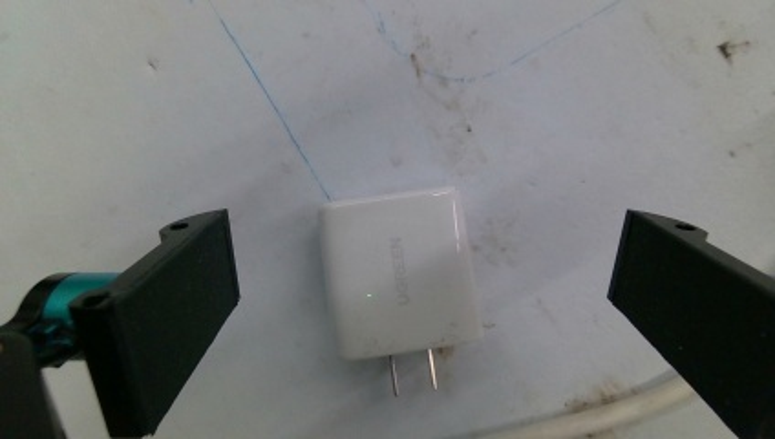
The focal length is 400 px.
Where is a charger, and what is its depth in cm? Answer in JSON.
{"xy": [393, 238], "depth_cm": 12.2}
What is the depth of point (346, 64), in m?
0.156
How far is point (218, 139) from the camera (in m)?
0.152
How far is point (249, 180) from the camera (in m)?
0.151
